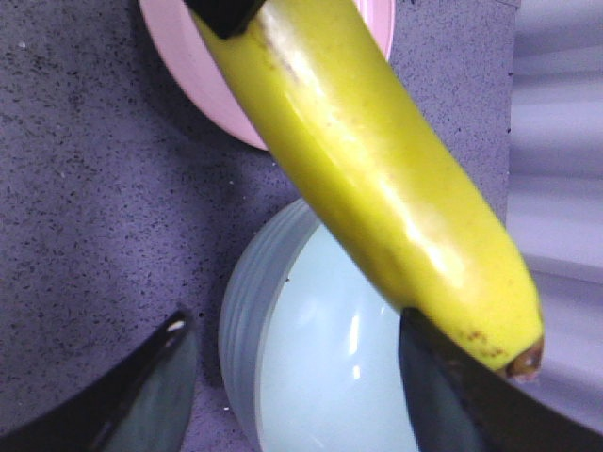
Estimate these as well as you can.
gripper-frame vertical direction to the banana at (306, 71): up
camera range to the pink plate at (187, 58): 25.6 cm
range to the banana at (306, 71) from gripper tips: 6.8 cm
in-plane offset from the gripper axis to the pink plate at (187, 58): 6.3 cm to the left / 6.2 cm up
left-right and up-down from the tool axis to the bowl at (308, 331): 0.5 cm to the right / 13.3 cm down
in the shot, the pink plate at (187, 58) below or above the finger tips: above
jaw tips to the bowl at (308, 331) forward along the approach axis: 19.7 cm
